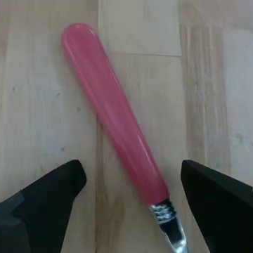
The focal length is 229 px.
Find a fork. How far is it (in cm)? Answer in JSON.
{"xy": [116, 117], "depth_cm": 10.3}
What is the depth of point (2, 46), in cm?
10.9
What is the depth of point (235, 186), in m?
0.076
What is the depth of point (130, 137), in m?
0.103
